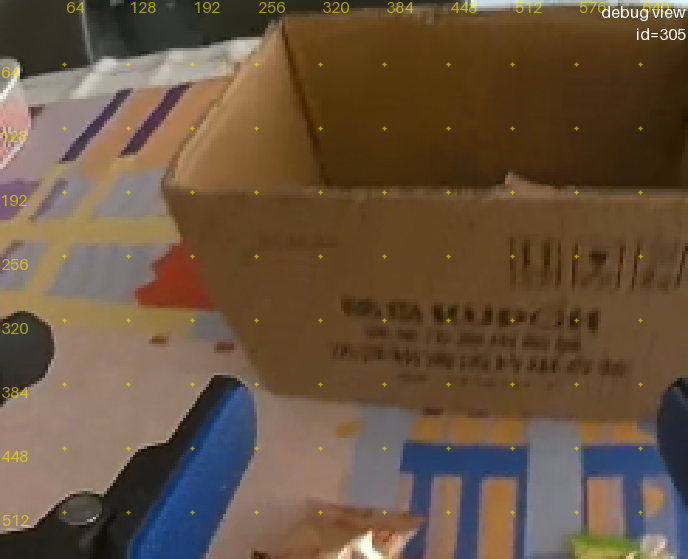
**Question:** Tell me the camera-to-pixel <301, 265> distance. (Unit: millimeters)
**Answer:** 242 mm

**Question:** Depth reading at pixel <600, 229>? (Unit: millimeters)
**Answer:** 185 mm

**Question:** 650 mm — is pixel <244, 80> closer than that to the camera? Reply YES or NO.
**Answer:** YES

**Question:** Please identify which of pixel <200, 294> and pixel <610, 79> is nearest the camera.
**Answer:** pixel <610, 79>

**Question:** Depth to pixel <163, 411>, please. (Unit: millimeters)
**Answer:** 353 mm

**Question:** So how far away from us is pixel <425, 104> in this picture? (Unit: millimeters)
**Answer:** 336 mm

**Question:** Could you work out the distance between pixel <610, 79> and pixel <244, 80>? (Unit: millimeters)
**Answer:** 189 mm

